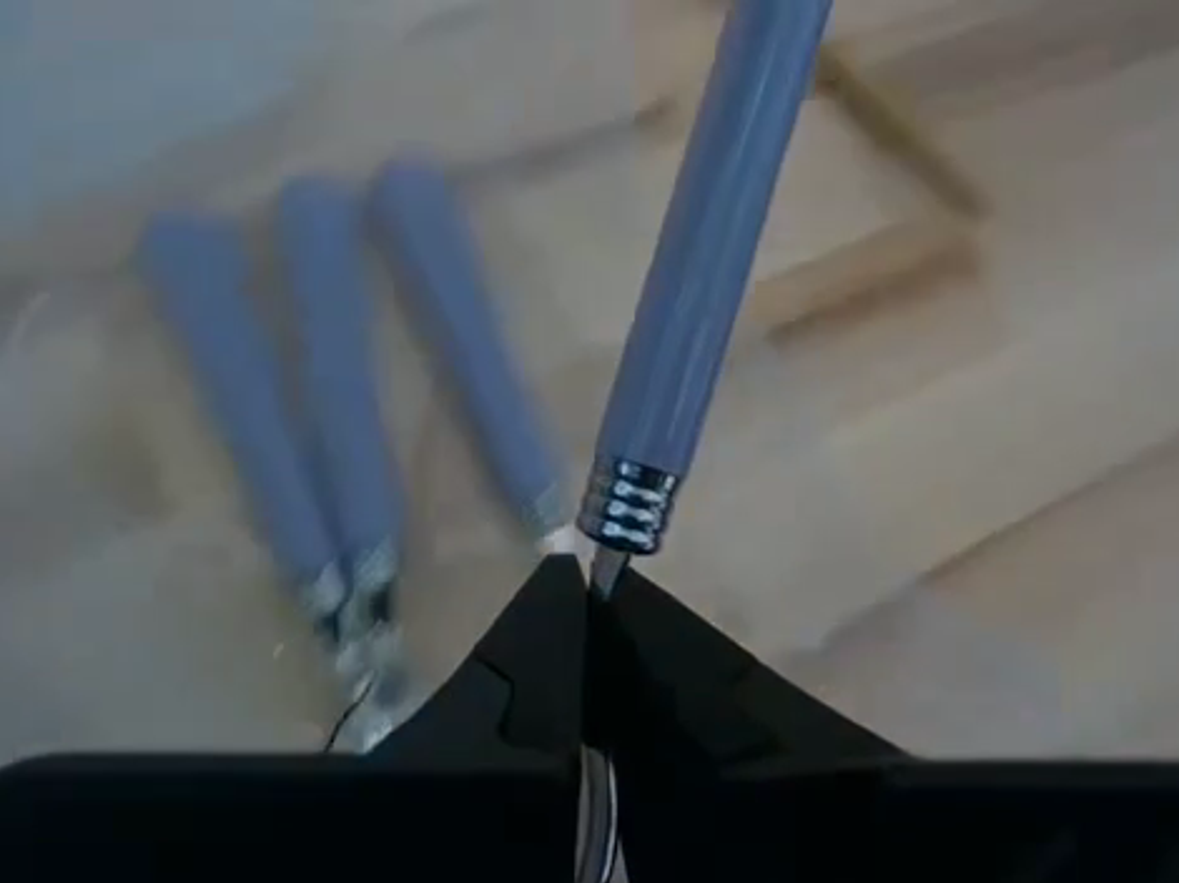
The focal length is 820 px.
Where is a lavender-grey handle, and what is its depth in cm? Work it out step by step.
Pixel: (718, 227)
Opposite edges: (667, 216), (755, 243)
Apparent size = √((755 − 667)² + (243 − 216)²) = 92 px
Physical size ≈ 1.1 cm
Distance = focal length × physical size / apparent size = 820 × 1.1 / 92 = 9.8 cm
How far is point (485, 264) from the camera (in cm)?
20.5
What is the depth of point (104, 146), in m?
0.182
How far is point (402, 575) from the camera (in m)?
0.190
